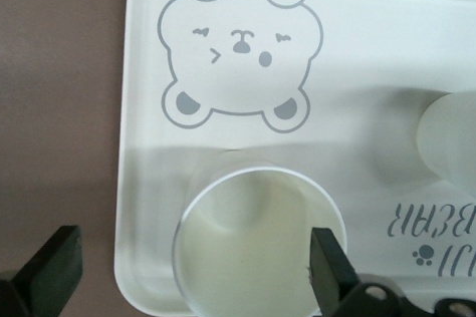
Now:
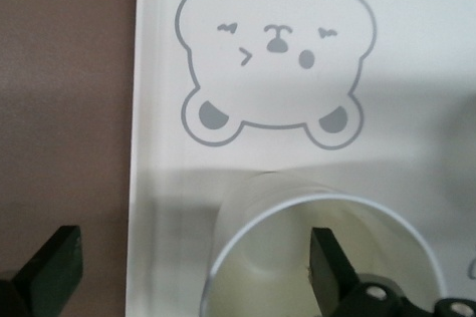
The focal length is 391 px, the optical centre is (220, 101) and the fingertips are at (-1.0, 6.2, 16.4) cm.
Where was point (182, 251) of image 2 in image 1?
[160, 213]
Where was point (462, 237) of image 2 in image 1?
[384, 203]
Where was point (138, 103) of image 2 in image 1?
[126, 93]
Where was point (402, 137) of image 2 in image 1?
[339, 124]
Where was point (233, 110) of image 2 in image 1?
[204, 100]
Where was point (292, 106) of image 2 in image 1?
[252, 97]
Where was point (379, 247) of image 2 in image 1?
[312, 209]
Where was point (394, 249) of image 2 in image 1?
[322, 211]
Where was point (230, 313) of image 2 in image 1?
[196, 259]
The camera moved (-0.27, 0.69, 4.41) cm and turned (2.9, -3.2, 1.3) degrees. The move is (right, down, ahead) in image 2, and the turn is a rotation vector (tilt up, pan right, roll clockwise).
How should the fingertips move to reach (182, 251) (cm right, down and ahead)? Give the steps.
Same point in image 1: (160, 213)
Lens distortion: small
Corrected for the turn = (160, 213) rotated by (-2.9, 3.2, -1.3) degrees = (184, 235)
Disparity in y = 235 - 251 = -16 px
Pixels from centre = 235 - 101 = 134 px
Depth = (focal length * move down - pixels from centre * move ahead) / disparity = (391 * 0.69 - 134 * 4.41) / (-16) = (269.79 - 590.94) / (-16) = -321.15 / (-16) = 20.1 cm
Right of the camera = (x - centre x) * depth / focal length = (182 - 220) * 20.1 / 391 = -2.0 cm
Down from the camera = (y - centre y) * depth / focal length = (251 - 101) * 20.1 / 391 = 7.7 cm
Offset = (right, down, depth) - fingertips = (-2.0, 7.7, 20.1) - (-1.0, 6.2, 16.4) = (-1.0, 1.5, 3.7) cm
Between the fingers? no
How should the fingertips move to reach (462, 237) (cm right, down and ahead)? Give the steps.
Same point in image 1: (384, 203)
Lens distortion: small
Corrected for the turn = (384, 203) rotated by (-2.9, 3.2, -1.3) degrees = (416, 223)
Disparity in x = 416 - 462 = -46 px
Pixels from centre = 416 - 220 = 196 px
Depth = (focal length * move right - pixels from centre * move ahead) / disparity = (391 * (-0.27) - 196 * 4.41) / (-46) = (-105.57 - 864.36) / (-46) = -969.93 / (-46) = 21.1 cm
Right of the camera ~ 13.3 cm
Down from the camera ~ 7.4 cm
Offset = (right, down, depth) - fingertips = (13.3, 7.4, 21.1) - (-1.0, 6.2, 16.4) = (14.3, 1.2, 4.7) cm
Between the fingers? no
